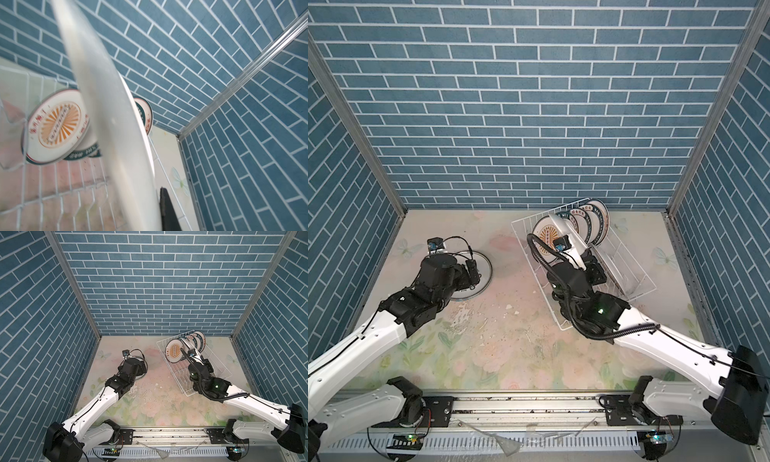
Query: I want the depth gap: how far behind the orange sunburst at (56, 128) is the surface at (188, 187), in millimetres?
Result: 226 millimetres.
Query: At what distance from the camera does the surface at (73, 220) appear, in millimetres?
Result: 271 millimetres.
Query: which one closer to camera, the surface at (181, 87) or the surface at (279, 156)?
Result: The surface at (279, 156).
